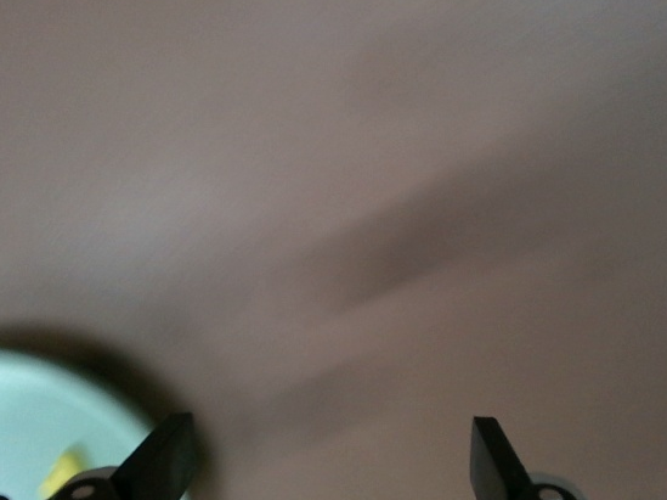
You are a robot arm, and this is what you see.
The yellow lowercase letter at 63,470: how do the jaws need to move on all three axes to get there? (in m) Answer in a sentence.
Move 0.158 m to the left, 0.063 m down and 0.092 m forward.
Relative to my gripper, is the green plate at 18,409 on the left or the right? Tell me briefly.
Looks like left.
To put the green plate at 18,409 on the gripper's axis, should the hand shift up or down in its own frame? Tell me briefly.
Move the gripper down.
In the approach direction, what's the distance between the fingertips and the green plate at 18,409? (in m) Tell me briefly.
About 0.090 m along the axis.
